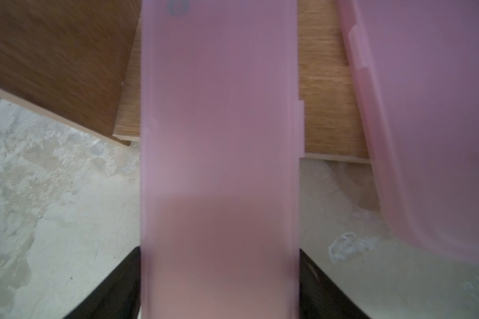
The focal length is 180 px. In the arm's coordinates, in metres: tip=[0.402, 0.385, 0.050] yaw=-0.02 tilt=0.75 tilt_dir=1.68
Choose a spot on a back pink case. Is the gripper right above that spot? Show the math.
Back pink case: pixel (412, 39)
Spot straight below the gripper: (225, 248)
Offset right in the image ~ 0.112 m
Offset up in the image ~ 0.112 m
Image right, in the arm's axes = (cos(yaw), sin(yaw)) = (cos(-0.02), sin(-0.02)) = (1.000, -0.020)
Image up, in the arm's axes = (-sin(yaw), cos(yaw)) = (0.020, 1.000)
Move = offset right * image right + offset up * image up = 0.112 * (1.000, -0.020) + 0.112 * (0.020, 1.000) = (0.114, 0.110) m
Goal = tip + move = (0.402, 0.385) + (0.114, 0.110) = (0.516, 0.495) m
Distance to move = sqrt(0.114**2 + 0.110**2) = 0.158 m
Lined up (within 0.02 m)? 0.158 >= 0.02, so no
